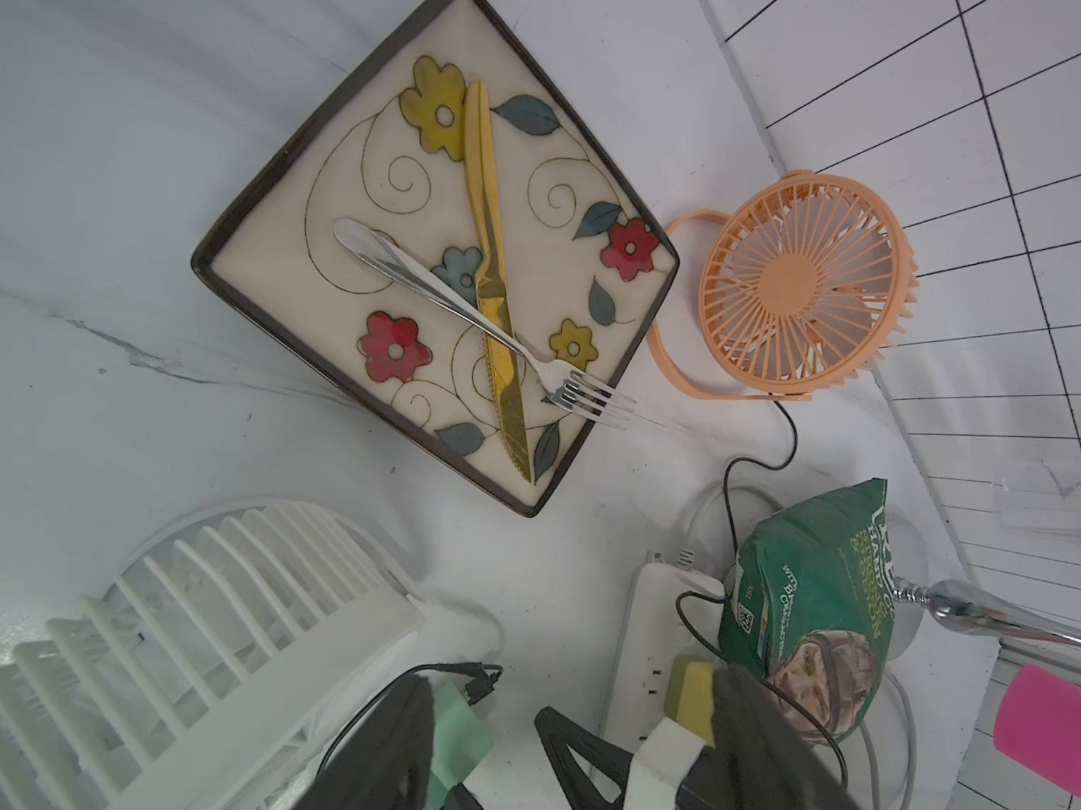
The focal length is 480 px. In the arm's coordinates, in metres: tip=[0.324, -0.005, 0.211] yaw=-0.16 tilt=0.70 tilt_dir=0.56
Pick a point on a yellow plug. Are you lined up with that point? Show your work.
Yellow plug: pixel (689, 684)
Spot straight below the gripper: (351, 508)
Offset right in the picture ≈ 0.202 m
Offset up in the picture ≈ -0.124 m
Picture right, in the arm's axes = (cos(yaw), sin(yaw)) = (cos(-0.16), sin(-0.16)) = (0.987, -0.159)
Picture up, in the arm's axes = (-sin(yaw), cos(yaw)) = (0.159, 0.987)
Move = offset right * picture right + offset up * picture up = 0.202 * (0.987, -0.159) + (-0.124) * (0.159, 0.987) = (0.180, -0.155) m
New position = tip + move = (0.324, -0.005) + (0.180, -0.155) = (0.504, -0.160) m
Distance to move = sqrt(0.180^2 + (-0.155)^2) = 0.238 m
Lined up (within 0.02 m)? 0.238 >= 0.02, so no
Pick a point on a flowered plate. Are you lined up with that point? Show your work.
Flowered plate: pixel (264, 253)
Spot straight below the gripper: (351, 508)
Offset right in the picture ≈ -0.040 m
Offset up in the picture ≈ 0.119 m
Picture right, in the arm's axes = (cos(yaw), sin(yaw)) = (cos(-0.16), sin(-0.16)) = (0.987, -0.159)
Picture up, in the arm's axes = (-sin(yaw), cos(yaw)) = (0.159, 0.987)
Move = offset right * picture right + offset up * picture up = -0.040 * (0.987, -0.159) + 0.119 * (0.159, 0.987) = (-0.021, 0.124) m
New position = tip + move = (0.324, -0.005) + (-0.021, 0.124) = (0.303, 0.119) m
Distance to move = sqrt((-0.021)^2 + 0.124^2) = 0.126 m
Lined up (within 0.02 m)? 0.126 >= 0.02, so no
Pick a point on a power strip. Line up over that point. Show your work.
Power strip: pixel (651, 634)
Spot straight below the gripper: (351, 508)
Offset right in the picture ≈ 0.193 m
Offset up in the picture ≈ -0.099 m
Picture right, in the arm's axes = (cos(yaw), sin(yaw)) = (cos(-0.16), sin(-0.16)) = (0.987, -0.159)
Picture up, in the arm's axes = (-sin(yaw), cos(yaw)) = (0.159, 0.987)
Move = offset right * picture right + offset up * picture up = 0.193 * (0.987, -0.159) + (-0.099) * (0.159, 0.987) = (0.175, -0.128) m
New position = tip + move = (0.324, -0.005) + (0.175, -0.128) = (0.499, -0.133) m
Distance to move = sqrt(0.175^2 + (-0.128)^2) = 0.217 m
Lined up before moving (within 0.02 m)? 0.217 >= 0.02, so no
